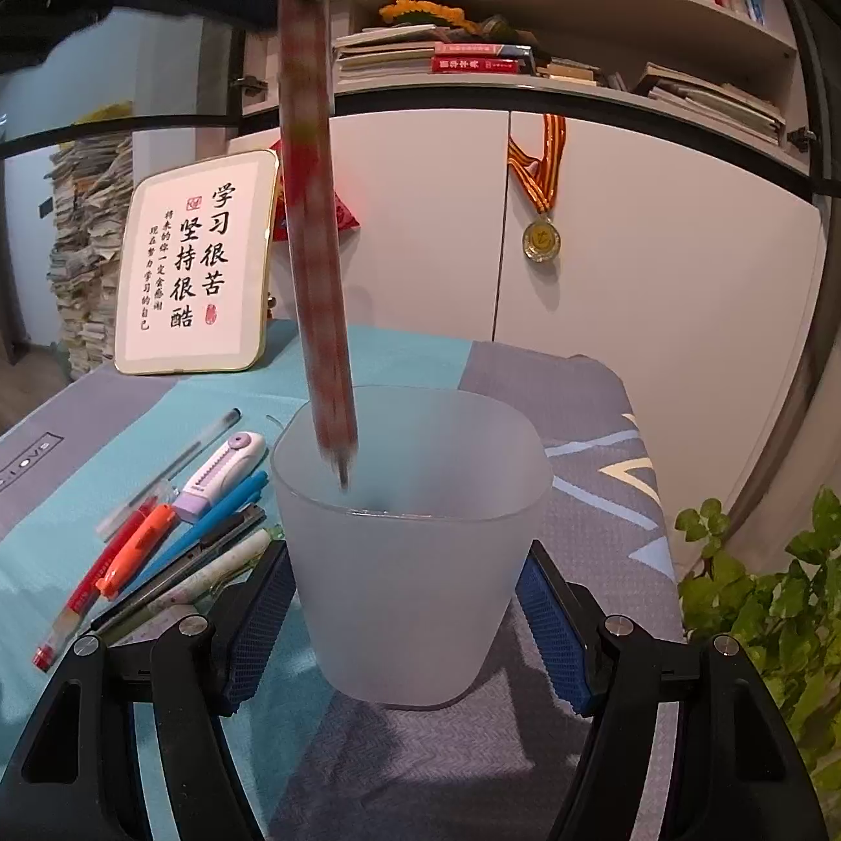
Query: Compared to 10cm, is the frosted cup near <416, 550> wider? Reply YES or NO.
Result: NO.
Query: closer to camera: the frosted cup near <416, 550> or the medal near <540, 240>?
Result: frosted cup
